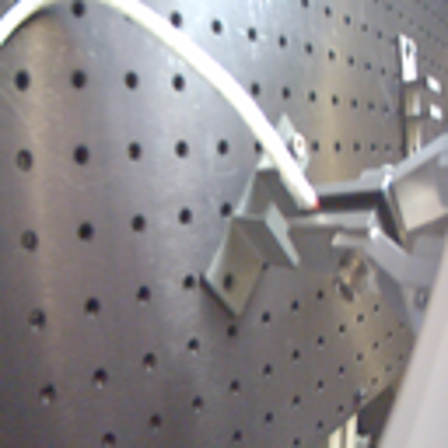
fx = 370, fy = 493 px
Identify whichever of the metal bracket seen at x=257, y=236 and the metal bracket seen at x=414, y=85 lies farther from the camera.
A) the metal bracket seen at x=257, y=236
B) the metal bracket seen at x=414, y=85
B) the metal bracket seen at x=414, y=85

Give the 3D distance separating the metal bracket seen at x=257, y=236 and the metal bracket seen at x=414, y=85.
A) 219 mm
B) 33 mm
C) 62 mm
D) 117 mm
A) 219 mm

